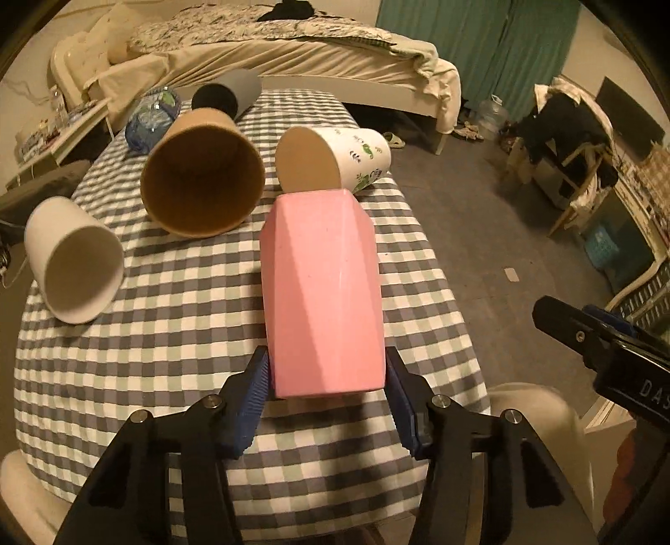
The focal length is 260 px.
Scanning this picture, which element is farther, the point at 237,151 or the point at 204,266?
the point at 237,151

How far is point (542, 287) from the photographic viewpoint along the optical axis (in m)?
0.90

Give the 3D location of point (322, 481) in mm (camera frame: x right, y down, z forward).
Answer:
(-2, 101, 107)

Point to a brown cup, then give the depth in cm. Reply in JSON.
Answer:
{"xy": [201, 176], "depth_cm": 20.6}

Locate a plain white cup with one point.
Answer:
(73, 260)

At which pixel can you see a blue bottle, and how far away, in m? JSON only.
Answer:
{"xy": [153, 120], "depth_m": 0.199}

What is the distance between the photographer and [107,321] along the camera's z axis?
0.430ft

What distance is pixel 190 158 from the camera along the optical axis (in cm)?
18.7

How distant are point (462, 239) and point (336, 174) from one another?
0.98 metres

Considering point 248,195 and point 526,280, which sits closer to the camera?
point 248,195

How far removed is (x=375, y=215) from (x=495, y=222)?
1216mm

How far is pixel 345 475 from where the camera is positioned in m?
0.11

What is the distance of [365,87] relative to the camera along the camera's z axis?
931 millimetres

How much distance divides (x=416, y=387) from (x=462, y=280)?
881 millimetres

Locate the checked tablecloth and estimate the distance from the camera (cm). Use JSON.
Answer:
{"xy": [168, 348], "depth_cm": 13.3}

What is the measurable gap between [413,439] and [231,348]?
11.0cm

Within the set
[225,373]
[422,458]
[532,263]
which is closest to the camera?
[422,458]

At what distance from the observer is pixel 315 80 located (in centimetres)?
87.5

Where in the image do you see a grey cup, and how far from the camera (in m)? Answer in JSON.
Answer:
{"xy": [228, 94], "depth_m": 0.240}

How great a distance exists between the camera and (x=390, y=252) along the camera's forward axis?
189mm

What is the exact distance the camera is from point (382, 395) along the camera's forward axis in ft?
0.44

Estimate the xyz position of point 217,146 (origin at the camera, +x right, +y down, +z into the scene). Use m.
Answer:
(-0.097, -0.126, 0.190)
